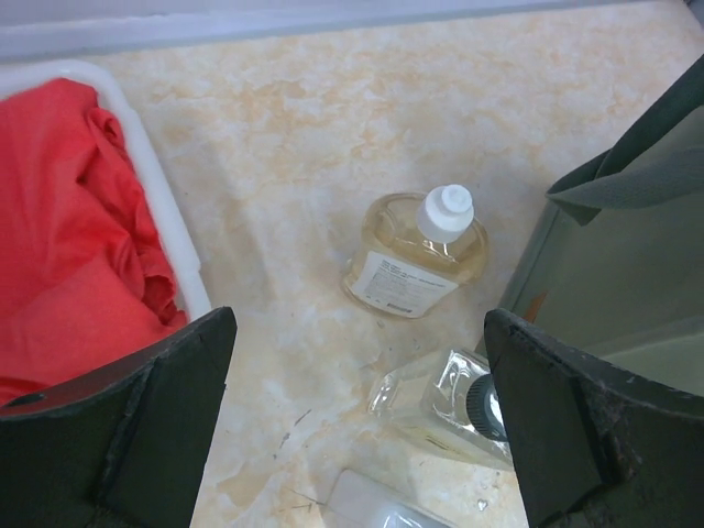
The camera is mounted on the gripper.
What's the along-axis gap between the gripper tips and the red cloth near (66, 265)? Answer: 4.1 inches
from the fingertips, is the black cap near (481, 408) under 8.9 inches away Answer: yes
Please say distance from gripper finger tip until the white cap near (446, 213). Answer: 4.6 inches
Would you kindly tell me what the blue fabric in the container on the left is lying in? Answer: The fabric is red, in a white container.
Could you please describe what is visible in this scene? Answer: A marbled beige surface holds an upright bottle of pale amber liquid with a white cap, and a clear bottle with a dark cap near the right gripper finger. A white container with red cloth is on the left, and a grey-green container is on the right. Part of another clear or whitish item shows at the bottom edge.
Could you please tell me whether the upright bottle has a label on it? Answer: Yes, there is a label on its front.
